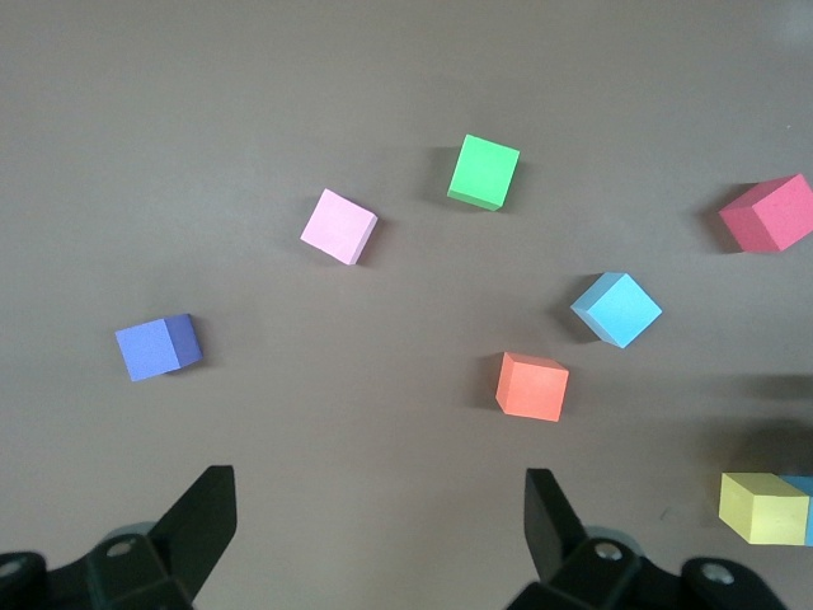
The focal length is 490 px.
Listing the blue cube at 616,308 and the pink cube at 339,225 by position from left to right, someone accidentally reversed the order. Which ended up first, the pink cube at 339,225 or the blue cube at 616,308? the blue cube
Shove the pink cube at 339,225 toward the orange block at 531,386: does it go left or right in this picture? right
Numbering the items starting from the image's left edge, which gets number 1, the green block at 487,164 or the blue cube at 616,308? the green block
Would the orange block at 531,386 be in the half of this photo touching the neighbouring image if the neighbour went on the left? no
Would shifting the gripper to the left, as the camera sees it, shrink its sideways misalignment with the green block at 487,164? no
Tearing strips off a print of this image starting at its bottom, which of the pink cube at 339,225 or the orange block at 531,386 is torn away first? the orange block
